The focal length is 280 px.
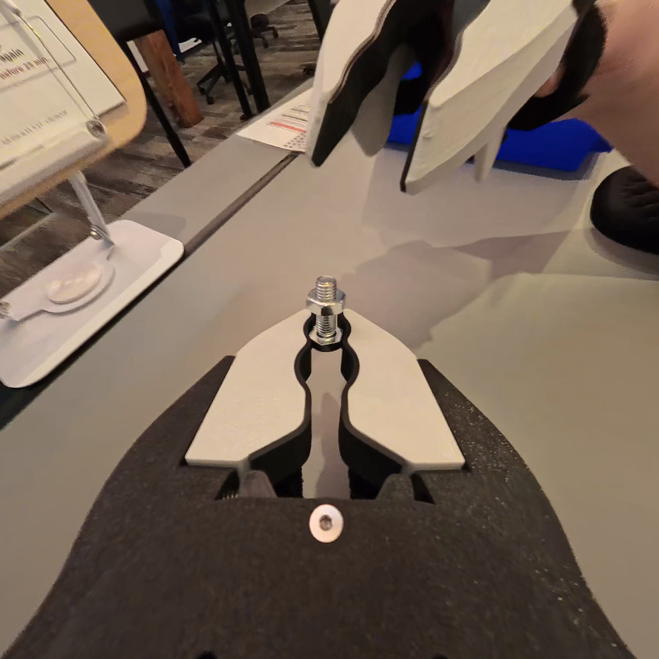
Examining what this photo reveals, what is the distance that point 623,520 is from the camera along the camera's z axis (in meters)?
0.159

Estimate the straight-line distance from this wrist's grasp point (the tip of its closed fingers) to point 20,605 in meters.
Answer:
0.271

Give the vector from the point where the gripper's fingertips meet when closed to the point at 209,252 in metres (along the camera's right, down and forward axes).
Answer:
(-0.148, -0.088, 0.200)

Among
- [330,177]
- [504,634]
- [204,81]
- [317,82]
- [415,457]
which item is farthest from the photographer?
[204,81]

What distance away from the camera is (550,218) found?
29.7cm

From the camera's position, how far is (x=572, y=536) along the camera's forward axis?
0.159m

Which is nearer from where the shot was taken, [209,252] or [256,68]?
[209,252]

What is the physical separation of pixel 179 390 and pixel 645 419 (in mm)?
350

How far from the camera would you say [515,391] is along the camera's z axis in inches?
8.12

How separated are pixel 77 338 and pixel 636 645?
0.463 meters

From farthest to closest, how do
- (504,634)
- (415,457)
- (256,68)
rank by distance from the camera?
(256,68), (415,457), (504,634)

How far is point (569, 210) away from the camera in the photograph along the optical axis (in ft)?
0.978

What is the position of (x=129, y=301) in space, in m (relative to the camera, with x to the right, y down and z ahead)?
(-0.224, -0.031, 0.310)

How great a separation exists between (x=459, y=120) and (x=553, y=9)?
0.107 ft

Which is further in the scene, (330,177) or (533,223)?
(330,177)

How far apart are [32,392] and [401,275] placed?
0.377 metres

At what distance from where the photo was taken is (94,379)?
26.4 cm

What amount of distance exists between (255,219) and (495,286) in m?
0.296

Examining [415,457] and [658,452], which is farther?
[658,452]

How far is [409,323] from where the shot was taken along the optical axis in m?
0.250

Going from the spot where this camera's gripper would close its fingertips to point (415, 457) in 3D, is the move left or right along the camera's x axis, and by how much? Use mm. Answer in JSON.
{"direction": "right", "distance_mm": 21}

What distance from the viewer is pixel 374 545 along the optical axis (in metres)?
0.047

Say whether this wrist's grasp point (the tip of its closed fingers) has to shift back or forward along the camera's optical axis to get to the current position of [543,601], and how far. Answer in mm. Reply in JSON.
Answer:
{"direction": "back", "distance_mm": 103}

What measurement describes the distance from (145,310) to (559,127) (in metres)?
0.496

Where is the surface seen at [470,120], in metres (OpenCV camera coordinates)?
(0.041, -0.060, 0.080)

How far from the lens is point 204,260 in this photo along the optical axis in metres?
0.337

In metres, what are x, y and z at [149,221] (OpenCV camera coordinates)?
(-0.260, -0.156, 0.401)
